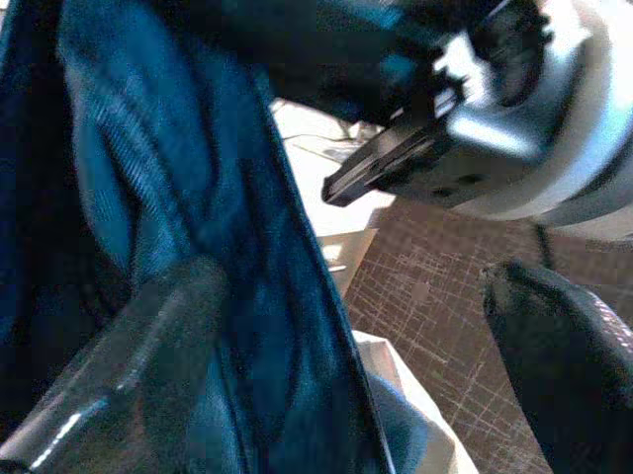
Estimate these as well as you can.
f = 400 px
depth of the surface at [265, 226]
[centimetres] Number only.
10.4
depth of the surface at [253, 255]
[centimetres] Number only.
10.4
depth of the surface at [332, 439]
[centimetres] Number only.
10.0
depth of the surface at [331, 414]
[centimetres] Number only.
10.0
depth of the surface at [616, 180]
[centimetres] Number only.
9.8
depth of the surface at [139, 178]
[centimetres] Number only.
9.1
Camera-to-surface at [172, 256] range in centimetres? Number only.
9.6
